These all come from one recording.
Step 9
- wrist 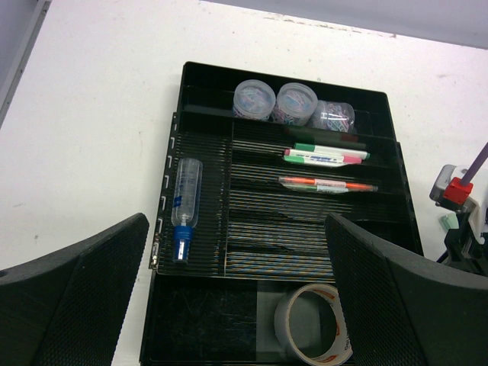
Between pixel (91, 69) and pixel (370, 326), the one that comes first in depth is pixel (370, 326).
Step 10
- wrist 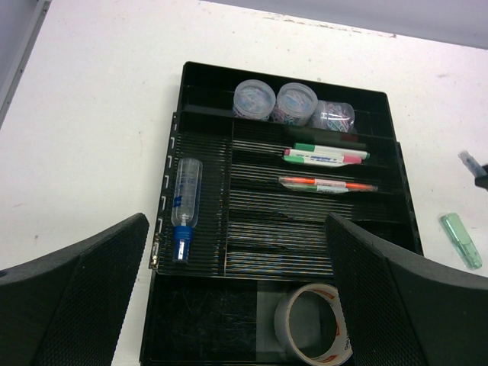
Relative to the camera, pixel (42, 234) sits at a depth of 35cm.
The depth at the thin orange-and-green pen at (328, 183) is 43cm.
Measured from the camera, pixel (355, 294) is 11cm away.
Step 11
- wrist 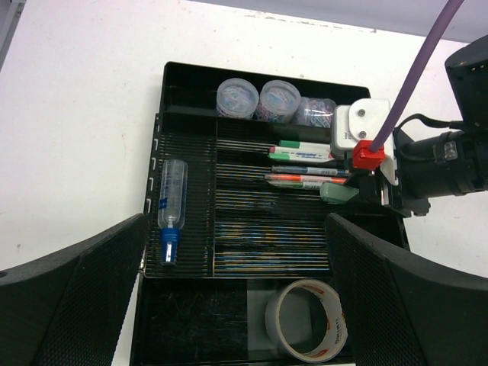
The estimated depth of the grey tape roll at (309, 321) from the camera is 36cm.
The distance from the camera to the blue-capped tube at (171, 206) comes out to 36cm.
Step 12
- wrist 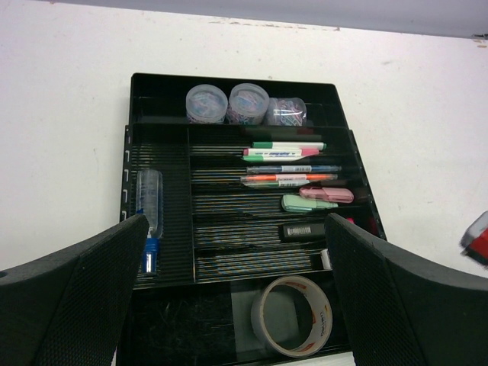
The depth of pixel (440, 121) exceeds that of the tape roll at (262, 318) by 27cm.
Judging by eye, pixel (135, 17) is 54cm from the camera.
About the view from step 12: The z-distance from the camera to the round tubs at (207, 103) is 43cm.
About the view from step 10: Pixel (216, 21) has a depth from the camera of 54cm.
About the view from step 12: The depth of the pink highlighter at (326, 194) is 43cm.
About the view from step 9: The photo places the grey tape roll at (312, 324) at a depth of 36cm.
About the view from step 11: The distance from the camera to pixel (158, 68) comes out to 48cm.
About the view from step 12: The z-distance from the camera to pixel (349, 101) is 56cm.
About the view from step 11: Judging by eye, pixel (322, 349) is 33cm from the camera.
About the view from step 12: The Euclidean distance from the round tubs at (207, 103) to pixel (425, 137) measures 42cm.
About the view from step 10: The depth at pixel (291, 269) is 38cm.
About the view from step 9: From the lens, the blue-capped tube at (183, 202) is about 36cm away.
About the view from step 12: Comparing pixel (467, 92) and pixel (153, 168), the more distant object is pixel (467, 92).
